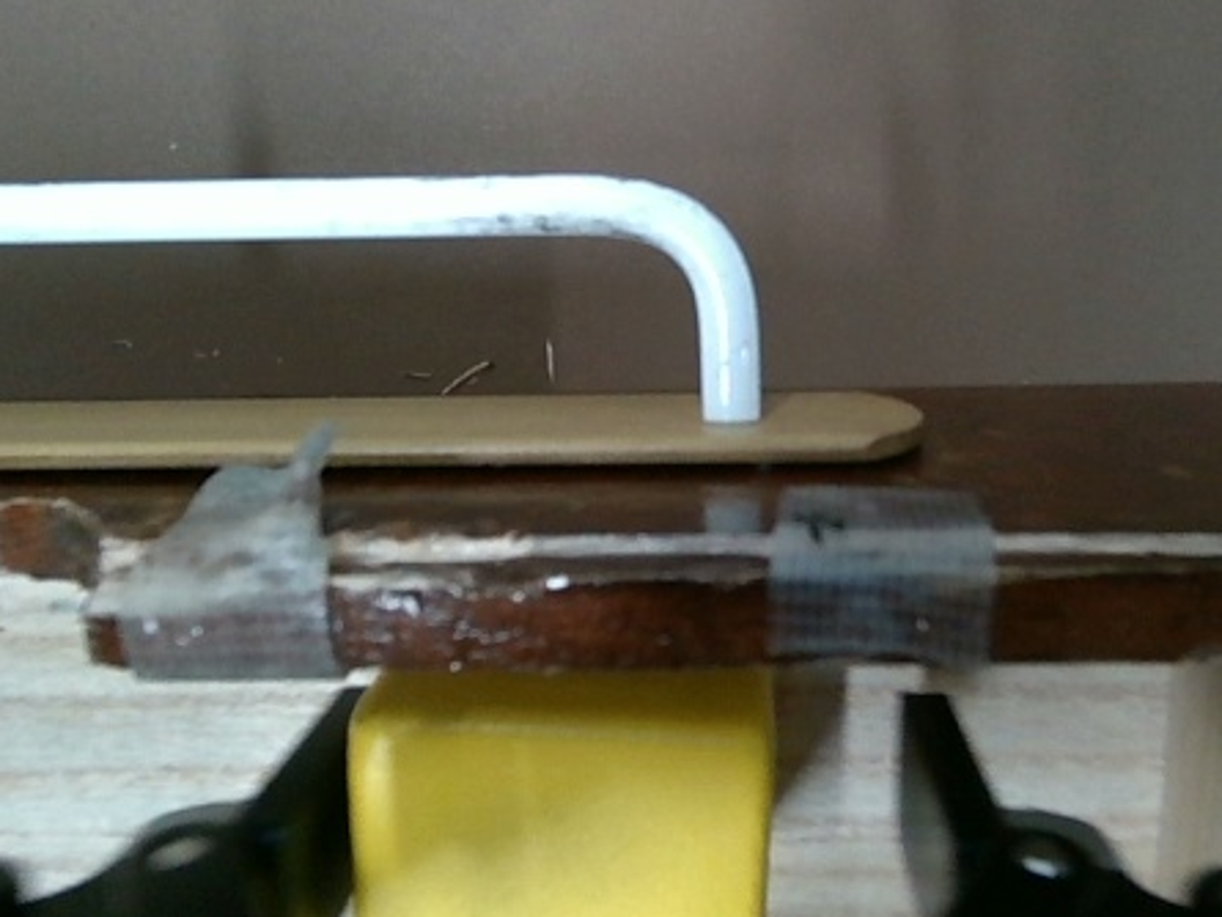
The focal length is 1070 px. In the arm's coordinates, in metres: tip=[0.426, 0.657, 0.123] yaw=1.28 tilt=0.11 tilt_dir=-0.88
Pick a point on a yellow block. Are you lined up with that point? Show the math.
Yellow block: at (561, 836)
Where the gripper would land: (653, 734)
Gap right in the picture ≈ -0.007 m
Gap up in the picture ≈ 0.006 m, after correcting for the viewing angle (in raw pixels, the point is below the landing spot)
Picture right, in the arm's axes = (cos(yaw), sin(yaw)) = (cos(1.28), sin(1.28)) = (0.287, 0.958)
Picture up, in the arm's axes = (-sin(yaw), cos(yaw)) = (-0.958, 0.287)
Move = gap right · picture right + gap up · picture up = -0.007 · (0.287, 0.958) + 0.006 · (-0.958, 0.287) = (-0.008, -0.005) m
Goal = tip + move = (0.426, 0.657) + (-0.008, -0.005) = (0.418, 0.652) m
Distance to move = √((-0.008)² + (-0.005)²) = 0.009 m
Lined up (within 0.02 m)? 0.009 < 0.02, so yes
